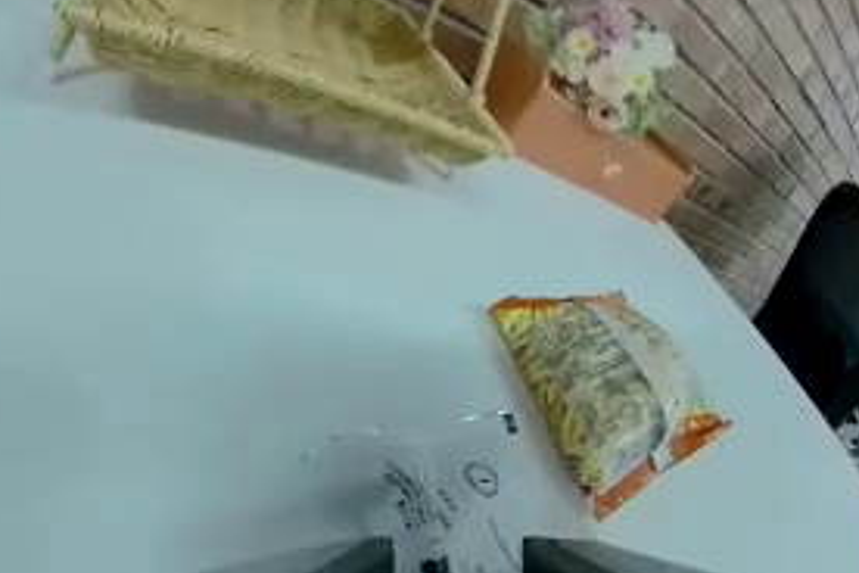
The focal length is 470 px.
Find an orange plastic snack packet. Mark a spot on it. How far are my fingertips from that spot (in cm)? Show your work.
Where the fingertips would meet: at (489, 535), depth: about 11.0 cm
Orange plastic snack packet: at (617, 393), depth: about 17.8 cm
Forward = object depth - fingertip depth = 17.8 - 11.0 = 6.8 cm
Right of the fingertips: about 5.5 cm
Down from the fingertips: about -2.4 cm
Straight-line distance = sqrt(forward^2 + right^2 + down^2) = sqrt(6.8^2 + 5.5^2 + (-2.4)^2) = 9.1 cm
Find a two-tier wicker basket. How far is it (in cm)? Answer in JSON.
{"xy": [306, 23], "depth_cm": 33.3}
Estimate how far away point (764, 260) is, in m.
1.200
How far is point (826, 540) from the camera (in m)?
0.256
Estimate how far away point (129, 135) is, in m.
0.179
